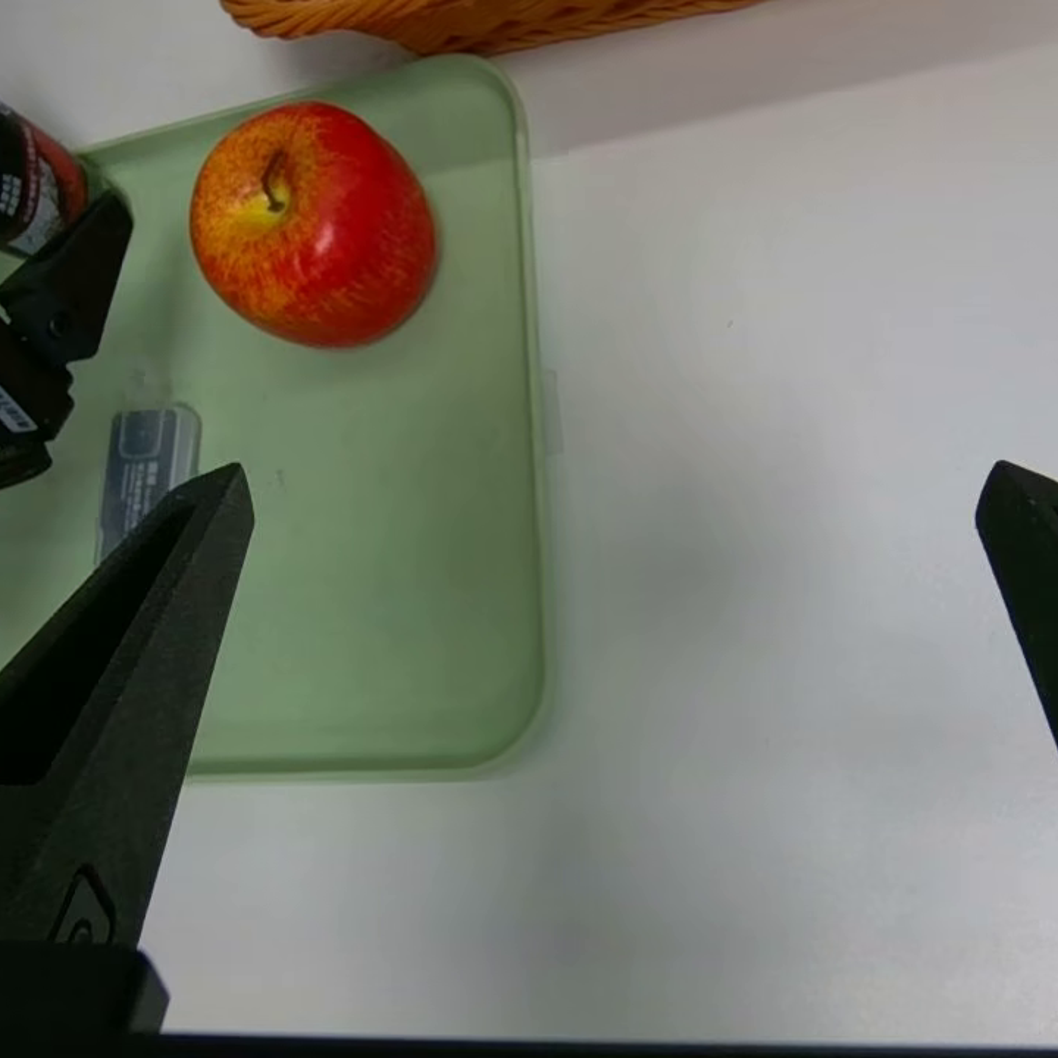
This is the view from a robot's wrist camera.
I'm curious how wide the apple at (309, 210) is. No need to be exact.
~3 in.

